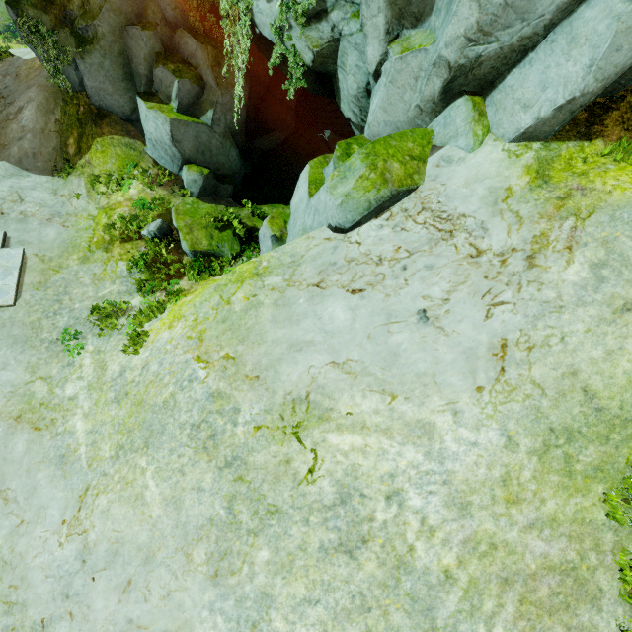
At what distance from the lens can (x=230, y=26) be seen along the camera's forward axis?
914cm

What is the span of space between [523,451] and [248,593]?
16.9 feet

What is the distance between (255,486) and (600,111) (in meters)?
9.28

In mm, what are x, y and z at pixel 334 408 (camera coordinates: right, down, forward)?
(330, 1668, 5707)

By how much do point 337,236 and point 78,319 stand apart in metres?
9.24

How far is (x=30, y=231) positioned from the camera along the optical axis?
464 inches

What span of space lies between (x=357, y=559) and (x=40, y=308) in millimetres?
11917

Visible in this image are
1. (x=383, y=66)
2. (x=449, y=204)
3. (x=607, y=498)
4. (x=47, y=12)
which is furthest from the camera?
(x=47, y=12)

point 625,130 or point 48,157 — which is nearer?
point 625,130

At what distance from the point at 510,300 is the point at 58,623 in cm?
1052

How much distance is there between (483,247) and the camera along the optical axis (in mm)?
5742

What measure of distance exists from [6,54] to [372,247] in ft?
70.0

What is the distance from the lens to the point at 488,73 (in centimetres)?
586

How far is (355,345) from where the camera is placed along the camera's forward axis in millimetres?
5938

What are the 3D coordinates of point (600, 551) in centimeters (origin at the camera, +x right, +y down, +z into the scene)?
(420, 348, 466)

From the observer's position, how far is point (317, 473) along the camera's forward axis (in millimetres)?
5535

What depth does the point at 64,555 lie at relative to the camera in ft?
22.0

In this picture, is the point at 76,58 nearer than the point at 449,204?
No

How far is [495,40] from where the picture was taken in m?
5.35

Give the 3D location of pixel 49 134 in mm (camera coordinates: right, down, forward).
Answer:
(-10850, -7387, 12883)

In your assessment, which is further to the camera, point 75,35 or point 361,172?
point 75,35

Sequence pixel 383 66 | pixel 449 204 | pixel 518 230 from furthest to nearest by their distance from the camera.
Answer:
pixel 383 66, pixel 449 204, pixel 518 230

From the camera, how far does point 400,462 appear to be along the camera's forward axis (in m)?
5.24
